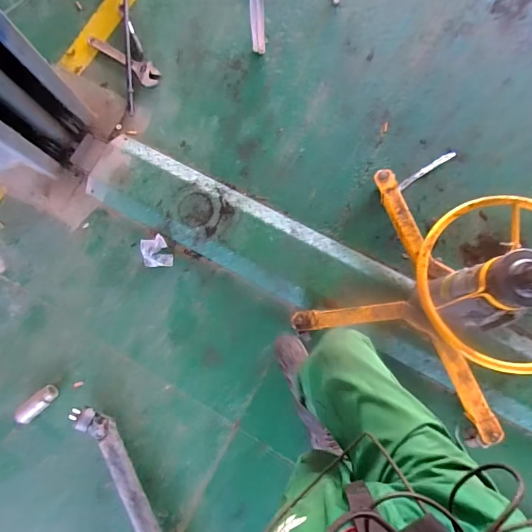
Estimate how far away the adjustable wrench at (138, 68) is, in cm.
149.5
